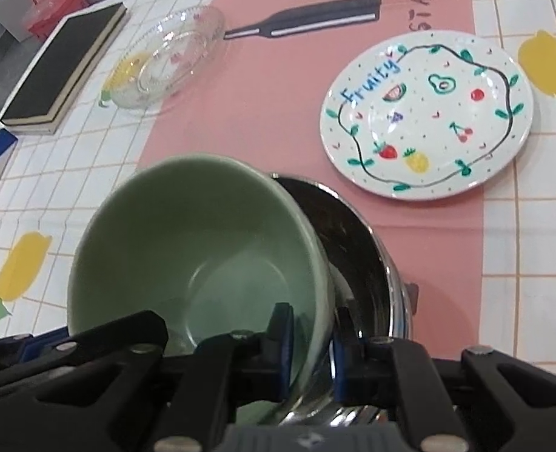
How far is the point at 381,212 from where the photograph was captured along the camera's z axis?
10.78 inches

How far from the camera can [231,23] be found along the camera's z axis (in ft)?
1.465

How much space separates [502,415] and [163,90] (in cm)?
43.4

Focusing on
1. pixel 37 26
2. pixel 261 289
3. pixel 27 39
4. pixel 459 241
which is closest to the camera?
pixel 261 289

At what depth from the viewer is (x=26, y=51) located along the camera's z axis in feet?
6.433

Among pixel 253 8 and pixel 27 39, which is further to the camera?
pixel 27 39

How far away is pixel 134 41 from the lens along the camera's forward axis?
0.529 m

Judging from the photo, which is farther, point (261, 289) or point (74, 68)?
point (74, 68)

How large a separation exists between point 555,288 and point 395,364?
0.569 ft

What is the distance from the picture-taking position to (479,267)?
0.766 ft

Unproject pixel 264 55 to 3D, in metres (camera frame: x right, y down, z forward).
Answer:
(-0.014, -0.155, 0.396)

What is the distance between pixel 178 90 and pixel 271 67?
10.2 cm

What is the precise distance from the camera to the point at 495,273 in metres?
0.228

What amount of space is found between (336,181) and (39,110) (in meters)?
0.425

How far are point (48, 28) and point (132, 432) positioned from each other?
7.024ft

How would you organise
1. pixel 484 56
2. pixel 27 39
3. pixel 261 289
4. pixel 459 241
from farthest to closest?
1. pixel 27 39
2. pixel 484 56
3. pixel 459 241
4. pixel 261 289

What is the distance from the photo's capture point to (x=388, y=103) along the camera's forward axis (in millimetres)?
303

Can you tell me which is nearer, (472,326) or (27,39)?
(472,326)

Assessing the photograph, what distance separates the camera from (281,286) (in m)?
0.160

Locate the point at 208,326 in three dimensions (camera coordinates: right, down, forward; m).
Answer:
(-0.027, 0.038, 0.168)

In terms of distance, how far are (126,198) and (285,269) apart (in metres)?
0.060

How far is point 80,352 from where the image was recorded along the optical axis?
0.106 metres

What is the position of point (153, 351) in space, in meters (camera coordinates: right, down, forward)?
(-0.027, 0.027, 0.093)
